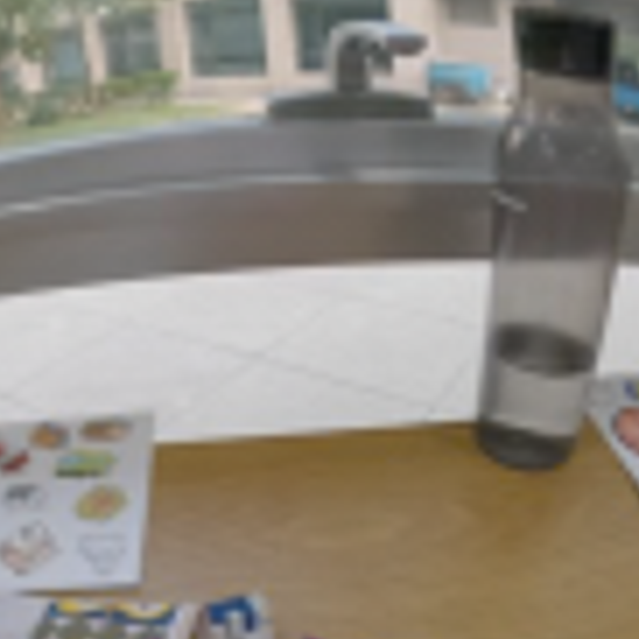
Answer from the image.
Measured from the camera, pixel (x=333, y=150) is 0.39 metres away.
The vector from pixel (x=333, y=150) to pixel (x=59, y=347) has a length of 1.85 metres.
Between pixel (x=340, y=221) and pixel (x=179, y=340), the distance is 1.83 metres.
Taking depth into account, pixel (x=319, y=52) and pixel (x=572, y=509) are 0.32 metres apart.
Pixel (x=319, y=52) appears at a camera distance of 0.39 metres.
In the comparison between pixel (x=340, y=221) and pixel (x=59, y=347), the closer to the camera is pixel (x=340, y=221).
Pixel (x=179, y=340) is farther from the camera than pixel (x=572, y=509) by 1.84 metres.
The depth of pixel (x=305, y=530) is 0.30 metres.
